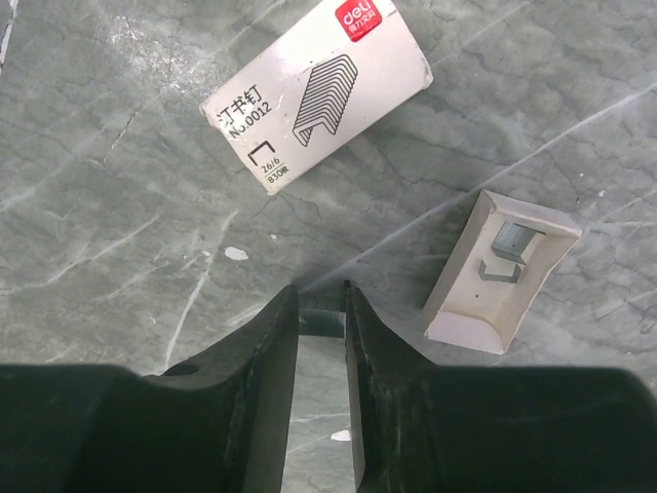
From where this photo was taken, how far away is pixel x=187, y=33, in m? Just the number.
0.109
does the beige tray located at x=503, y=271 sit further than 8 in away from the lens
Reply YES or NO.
NO.
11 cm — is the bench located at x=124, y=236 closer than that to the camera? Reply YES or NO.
NO.
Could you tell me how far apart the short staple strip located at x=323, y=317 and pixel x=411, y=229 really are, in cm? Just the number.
4.6
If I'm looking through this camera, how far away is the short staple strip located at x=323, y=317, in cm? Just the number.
15.1
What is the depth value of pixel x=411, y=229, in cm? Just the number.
13.7
